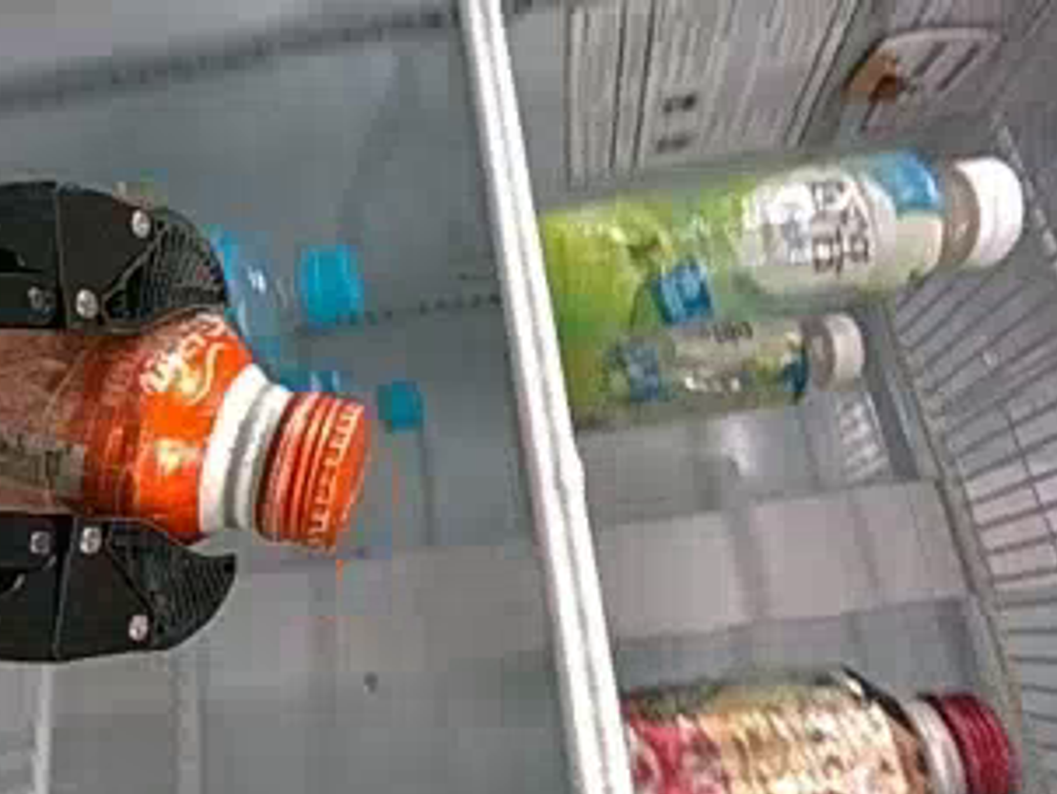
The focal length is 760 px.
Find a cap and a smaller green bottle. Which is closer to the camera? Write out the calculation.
Cap: at (988, 173), depth ~ 27.2 cm
Smaller green bottle: at (705, 369), depth ~ 41.8 cm
Comparison: 27.2 < 41.8
Closer to the camera: cap
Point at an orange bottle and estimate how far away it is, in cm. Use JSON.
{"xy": [138, 428], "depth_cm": 14.3}
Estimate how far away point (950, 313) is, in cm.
52.7
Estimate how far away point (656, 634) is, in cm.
53.3
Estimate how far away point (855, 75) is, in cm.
41.4
